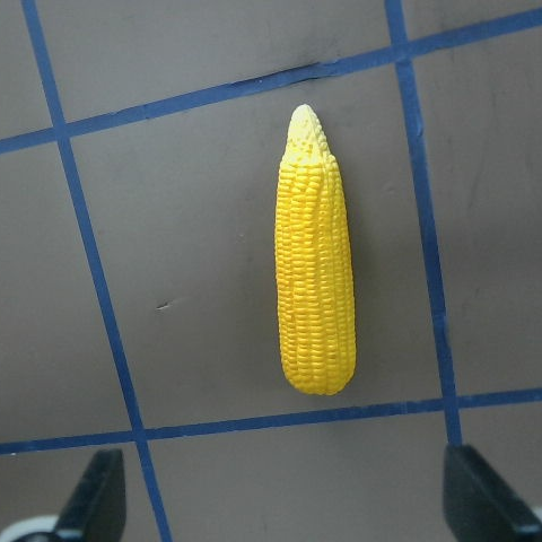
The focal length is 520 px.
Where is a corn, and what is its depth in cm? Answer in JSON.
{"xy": [315, 281], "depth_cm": 32.1}
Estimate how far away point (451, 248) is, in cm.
34.8
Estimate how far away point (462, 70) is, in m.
0.323
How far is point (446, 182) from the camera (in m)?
0.339
